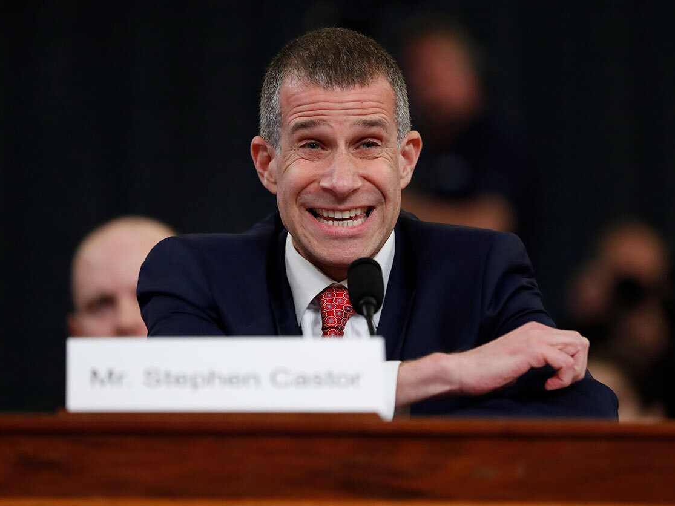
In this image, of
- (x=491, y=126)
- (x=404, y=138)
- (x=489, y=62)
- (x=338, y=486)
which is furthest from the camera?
(x=489, y=62)

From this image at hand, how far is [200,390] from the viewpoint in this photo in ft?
7.74

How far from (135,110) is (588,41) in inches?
86.7

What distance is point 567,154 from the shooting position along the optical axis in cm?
1000

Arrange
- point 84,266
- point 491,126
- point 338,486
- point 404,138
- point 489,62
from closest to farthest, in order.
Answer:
1. point 338,486
2. point 404,138
3. point 84,266
4. point 491,126
5. point 489,62

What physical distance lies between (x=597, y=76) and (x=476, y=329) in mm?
6648

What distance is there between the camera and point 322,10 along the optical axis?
825 cm

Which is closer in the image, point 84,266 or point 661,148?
point 84,266

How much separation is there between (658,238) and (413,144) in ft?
15.7

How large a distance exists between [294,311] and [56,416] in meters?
1.41

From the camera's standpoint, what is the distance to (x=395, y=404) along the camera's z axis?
3.05 m

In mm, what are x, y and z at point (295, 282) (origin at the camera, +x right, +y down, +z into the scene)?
(-75, 53, 3763)

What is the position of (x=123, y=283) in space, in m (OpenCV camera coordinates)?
(-0.53, 0.08, 5.21)

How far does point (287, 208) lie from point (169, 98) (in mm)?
6426

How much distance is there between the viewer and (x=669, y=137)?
32.9ft

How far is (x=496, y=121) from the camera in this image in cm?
821

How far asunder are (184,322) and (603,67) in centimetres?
683

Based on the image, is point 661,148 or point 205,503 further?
point 661,148

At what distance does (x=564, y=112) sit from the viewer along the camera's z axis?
10015 millimetres

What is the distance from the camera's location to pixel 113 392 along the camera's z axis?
7.81ft

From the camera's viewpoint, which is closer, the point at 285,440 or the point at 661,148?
the point at 285,440

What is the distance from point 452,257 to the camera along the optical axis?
374cm

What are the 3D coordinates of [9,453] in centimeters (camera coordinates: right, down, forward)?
(-35, 21, 221)
